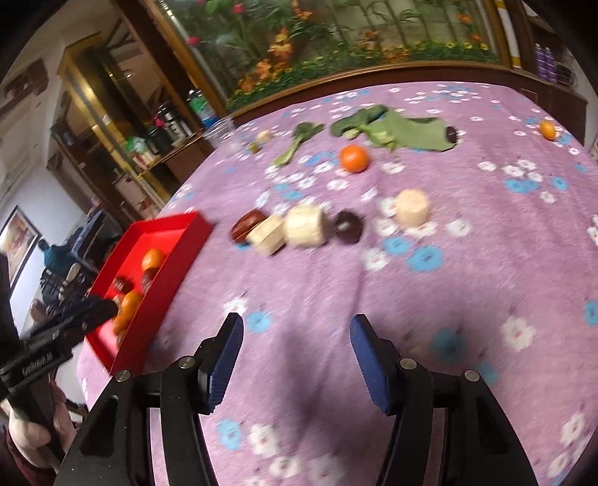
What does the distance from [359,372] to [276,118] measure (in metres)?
0.635

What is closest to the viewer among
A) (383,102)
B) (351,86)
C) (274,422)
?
(274,422)

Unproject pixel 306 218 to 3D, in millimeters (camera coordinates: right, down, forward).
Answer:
(9, -32, 182)

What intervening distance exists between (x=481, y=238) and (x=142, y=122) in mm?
2490

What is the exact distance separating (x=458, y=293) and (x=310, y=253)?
0.402 feet

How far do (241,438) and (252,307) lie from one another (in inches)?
4.17

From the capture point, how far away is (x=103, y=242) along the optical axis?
2959 millimetres

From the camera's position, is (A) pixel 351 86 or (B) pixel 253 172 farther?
(A) pixel 351 86

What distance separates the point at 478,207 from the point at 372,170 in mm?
123

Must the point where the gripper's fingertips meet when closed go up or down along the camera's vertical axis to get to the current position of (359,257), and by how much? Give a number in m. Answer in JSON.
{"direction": "up", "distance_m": 0.037}

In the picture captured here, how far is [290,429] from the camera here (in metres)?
0.111

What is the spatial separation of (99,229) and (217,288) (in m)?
3.895

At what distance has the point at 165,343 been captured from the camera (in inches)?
7.91

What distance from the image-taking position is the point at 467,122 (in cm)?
22.9

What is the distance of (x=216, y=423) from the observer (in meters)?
0.129

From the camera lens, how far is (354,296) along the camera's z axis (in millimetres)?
154

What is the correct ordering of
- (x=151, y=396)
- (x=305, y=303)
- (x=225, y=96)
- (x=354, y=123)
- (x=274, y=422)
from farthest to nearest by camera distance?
(x=225, y=96) → (x=354, y=123) → (x=305, y=303) → (x=274, y=422) → (x=151, y=396)

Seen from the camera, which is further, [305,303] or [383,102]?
[383,102]

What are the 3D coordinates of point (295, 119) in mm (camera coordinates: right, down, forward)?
(0, -339, 488)

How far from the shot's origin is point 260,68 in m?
0.977

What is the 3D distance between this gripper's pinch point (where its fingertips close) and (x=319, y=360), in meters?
0.032

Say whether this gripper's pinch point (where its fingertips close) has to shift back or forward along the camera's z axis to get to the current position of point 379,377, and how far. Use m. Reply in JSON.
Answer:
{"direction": "back", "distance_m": 0.059}

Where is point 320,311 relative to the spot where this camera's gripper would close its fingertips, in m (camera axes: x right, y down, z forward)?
(0.017, 0.001, 0.028)

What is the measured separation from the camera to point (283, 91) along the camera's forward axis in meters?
1.055

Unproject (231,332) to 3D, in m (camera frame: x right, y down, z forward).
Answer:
(-0.028, 0.033, 0.097)

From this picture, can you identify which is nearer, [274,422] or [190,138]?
[274,422]

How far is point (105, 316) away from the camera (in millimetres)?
135
